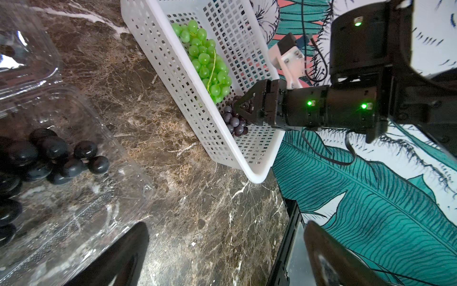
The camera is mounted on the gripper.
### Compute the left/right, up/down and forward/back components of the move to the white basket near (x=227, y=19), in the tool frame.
right by 8 millimetres, then up by 150 millimetres, then forward by 375 millimetres

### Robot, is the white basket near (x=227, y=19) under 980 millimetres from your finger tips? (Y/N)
Y

